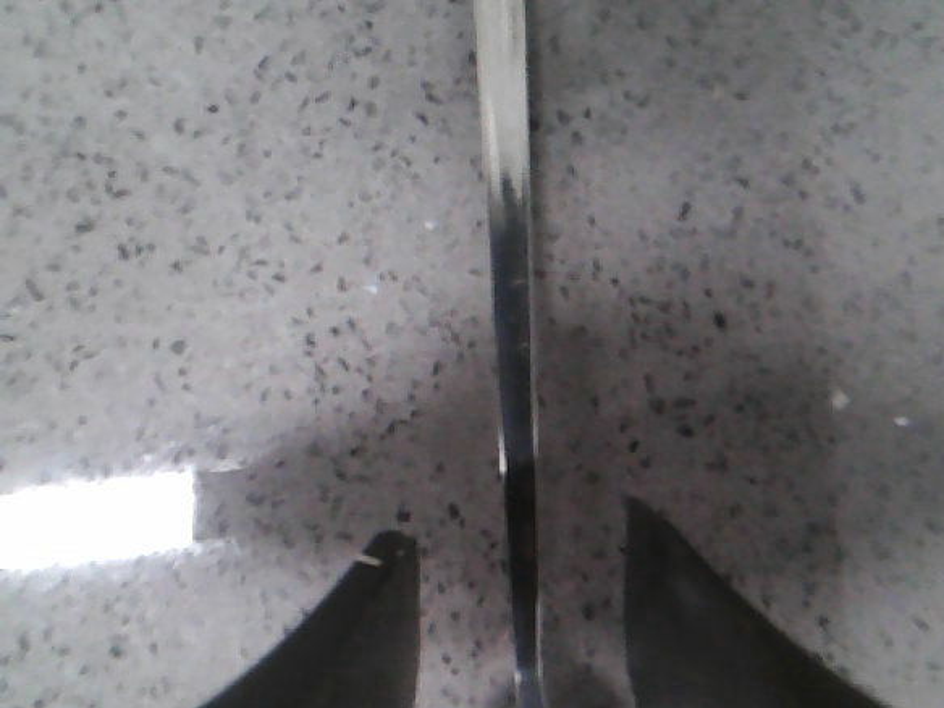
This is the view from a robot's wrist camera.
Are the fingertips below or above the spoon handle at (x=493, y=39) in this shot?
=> below
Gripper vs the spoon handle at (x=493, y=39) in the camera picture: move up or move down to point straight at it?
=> up
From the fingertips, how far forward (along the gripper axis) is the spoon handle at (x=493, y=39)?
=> 5.0cm
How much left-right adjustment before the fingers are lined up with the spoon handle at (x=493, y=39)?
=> left: 0.6cm
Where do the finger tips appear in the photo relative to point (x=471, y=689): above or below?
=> above
